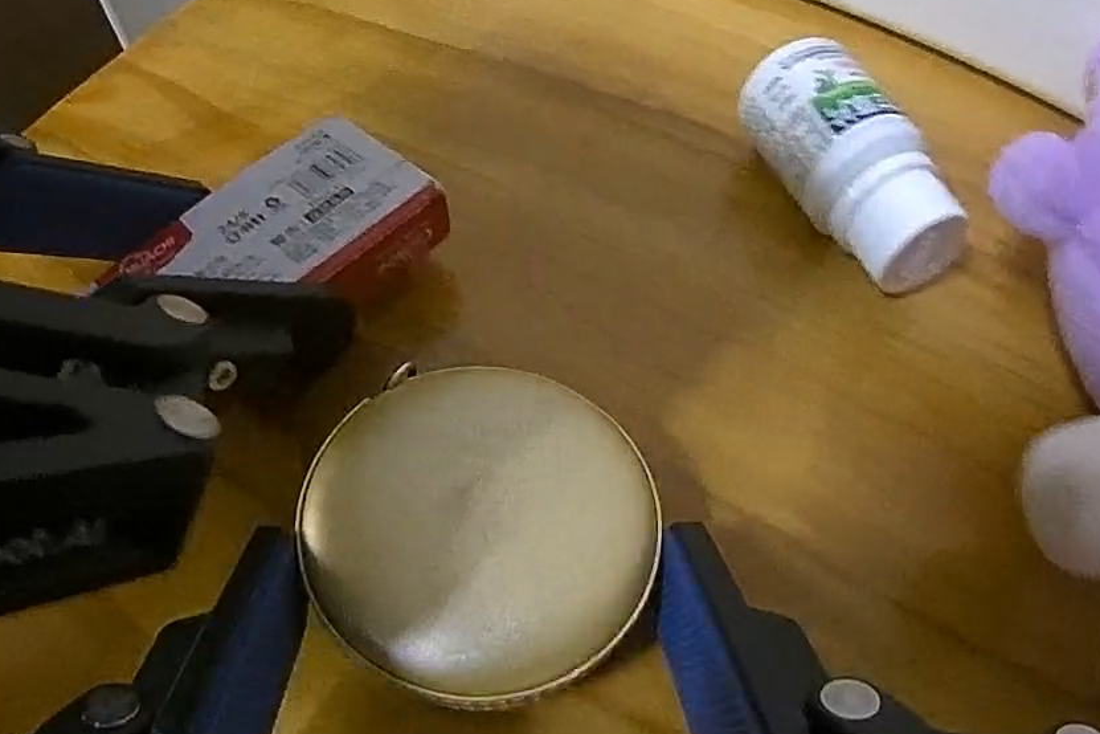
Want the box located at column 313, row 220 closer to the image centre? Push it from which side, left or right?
left

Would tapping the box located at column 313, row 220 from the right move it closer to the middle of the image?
no

